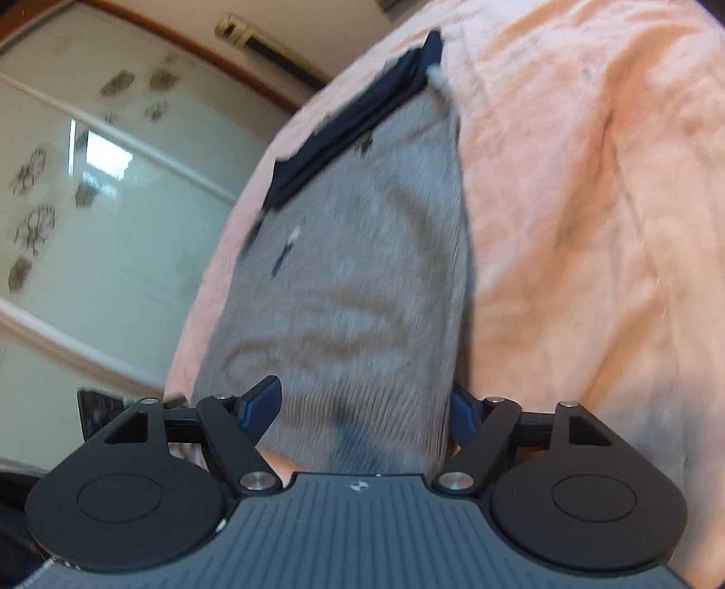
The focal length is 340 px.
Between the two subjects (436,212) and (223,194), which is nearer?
(436,212)

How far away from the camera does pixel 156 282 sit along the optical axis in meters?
0.95

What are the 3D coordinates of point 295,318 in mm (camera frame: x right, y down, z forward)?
(-55, 13, 294)

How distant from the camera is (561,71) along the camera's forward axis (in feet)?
0.51

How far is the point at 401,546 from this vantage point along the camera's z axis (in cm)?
4.1

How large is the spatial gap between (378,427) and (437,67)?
352mm

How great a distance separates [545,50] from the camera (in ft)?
0.56

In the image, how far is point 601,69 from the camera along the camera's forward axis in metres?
0.13

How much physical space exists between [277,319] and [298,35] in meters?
1.53

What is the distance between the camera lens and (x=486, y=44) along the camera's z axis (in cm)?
24.1

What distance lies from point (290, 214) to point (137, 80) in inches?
55.06

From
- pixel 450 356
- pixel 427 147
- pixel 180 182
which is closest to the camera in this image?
pixel 450 356

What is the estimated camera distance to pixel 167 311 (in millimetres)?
954

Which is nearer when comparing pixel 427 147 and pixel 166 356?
pixel 427 147

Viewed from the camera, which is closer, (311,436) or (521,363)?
(521,363)

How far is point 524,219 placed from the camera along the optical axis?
0.483 feet

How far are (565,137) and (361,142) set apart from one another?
0.27 meters

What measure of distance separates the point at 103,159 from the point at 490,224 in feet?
4.29

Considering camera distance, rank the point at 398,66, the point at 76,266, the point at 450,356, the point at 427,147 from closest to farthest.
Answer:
the point at 450,356 → the point at 427,147 → the point at 398,66 → the point at 76,266

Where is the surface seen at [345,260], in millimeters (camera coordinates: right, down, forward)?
(-11, -34, 271)

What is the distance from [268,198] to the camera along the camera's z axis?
0.56 m

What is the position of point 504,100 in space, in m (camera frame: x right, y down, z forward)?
(0.104, -0.145, 0.193)

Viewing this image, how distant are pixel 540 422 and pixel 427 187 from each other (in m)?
0.18
